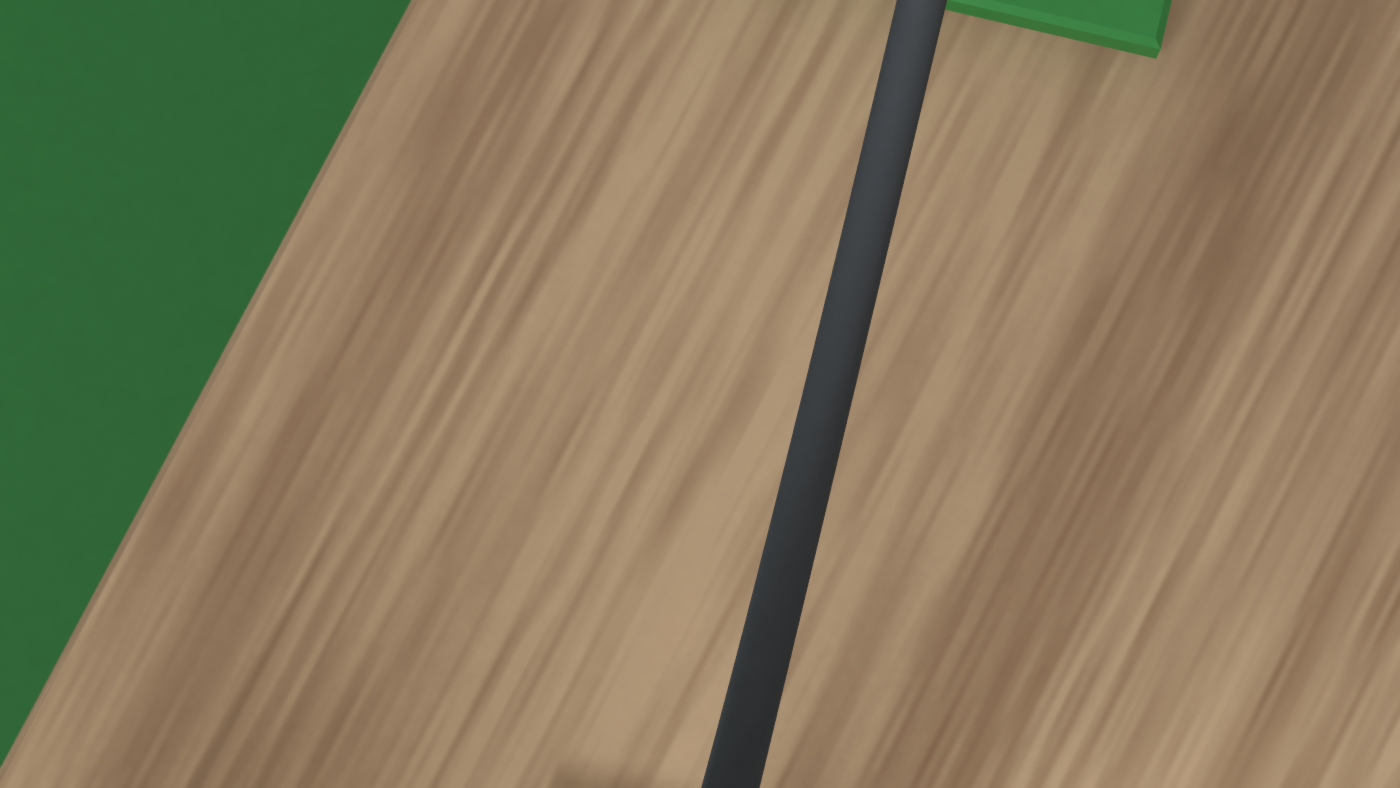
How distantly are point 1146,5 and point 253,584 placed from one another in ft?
0.882

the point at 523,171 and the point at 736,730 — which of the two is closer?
the point at 736,730

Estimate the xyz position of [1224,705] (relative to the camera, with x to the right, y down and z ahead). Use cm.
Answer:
(13.2, 7.8, 108.3)

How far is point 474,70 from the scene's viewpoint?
1107 millimetres

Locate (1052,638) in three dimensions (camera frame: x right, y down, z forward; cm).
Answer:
(8.9, 6.1, 108.6)

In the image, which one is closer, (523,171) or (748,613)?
(748,613)

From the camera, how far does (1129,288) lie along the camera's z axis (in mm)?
1098

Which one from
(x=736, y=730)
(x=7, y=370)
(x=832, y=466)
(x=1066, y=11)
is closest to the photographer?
(x=736, y=730)

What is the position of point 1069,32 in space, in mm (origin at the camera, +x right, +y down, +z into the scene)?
(94, -92, 1099)

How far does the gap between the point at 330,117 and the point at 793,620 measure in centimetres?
122.1

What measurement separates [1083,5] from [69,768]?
32.0 centimetres

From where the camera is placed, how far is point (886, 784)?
1081mm

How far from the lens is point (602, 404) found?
1.095 m

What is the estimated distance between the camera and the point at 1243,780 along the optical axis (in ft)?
3.545

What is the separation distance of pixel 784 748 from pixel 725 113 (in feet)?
0.534

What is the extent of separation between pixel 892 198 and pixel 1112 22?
0.619 ft

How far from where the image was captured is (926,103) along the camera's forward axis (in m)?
1.105

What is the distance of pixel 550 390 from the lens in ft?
3.593

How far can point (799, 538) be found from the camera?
874 mm

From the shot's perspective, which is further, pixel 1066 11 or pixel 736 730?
pixel 1066 11

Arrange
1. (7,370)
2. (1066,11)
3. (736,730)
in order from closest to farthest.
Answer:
(736,730)
(1066,11)
(7,370)

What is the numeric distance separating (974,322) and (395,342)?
147 millimetres

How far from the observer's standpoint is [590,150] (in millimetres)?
1104
